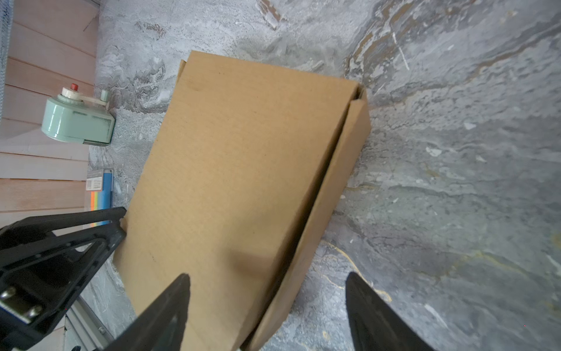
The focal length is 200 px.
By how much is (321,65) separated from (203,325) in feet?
0.613

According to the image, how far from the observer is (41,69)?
457 mm

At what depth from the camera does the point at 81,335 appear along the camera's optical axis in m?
0.429

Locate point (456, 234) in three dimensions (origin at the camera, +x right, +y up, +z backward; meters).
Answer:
(0.103, -0.032, -0.107)

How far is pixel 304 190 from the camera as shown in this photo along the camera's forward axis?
0.096m

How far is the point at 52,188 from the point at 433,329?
722 mm

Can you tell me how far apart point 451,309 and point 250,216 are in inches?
4.68

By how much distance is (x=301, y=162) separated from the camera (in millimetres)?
99

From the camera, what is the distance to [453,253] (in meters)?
0.107

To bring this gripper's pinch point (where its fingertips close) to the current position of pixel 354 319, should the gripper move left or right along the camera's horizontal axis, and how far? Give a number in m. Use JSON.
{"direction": "right", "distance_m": 0.039}

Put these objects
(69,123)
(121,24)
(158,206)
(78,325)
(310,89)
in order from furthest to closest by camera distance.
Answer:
(78,325)
(121,24)
(69,123)
(158,206)
(310,89)

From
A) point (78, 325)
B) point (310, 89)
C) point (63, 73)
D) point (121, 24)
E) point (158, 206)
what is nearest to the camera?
point (310, 89)

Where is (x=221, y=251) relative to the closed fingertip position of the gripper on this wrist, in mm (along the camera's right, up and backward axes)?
(-26, 6, -22)

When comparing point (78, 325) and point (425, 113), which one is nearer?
point (425, 113)

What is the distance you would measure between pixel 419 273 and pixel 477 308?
2.6 cm

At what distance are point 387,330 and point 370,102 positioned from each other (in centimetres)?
12.1

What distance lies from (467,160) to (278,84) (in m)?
0.110

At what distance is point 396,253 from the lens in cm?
12.1

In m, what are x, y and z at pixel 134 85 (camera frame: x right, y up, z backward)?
(-0.231, 0.141, -0.345)

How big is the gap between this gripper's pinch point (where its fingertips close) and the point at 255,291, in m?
0.012

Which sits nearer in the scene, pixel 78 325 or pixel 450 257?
pixel 450 257

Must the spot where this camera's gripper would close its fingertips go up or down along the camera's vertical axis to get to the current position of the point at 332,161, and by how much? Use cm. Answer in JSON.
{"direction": "up", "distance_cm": 5.5}

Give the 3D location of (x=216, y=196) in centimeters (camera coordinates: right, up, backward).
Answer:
(-3.2, -1.5, -12.5)

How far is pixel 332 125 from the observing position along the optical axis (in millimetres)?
93

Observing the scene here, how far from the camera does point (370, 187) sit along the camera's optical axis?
0.131 meters

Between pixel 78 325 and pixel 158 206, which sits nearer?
pixel 158 206

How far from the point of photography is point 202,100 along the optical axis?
0.482 feet
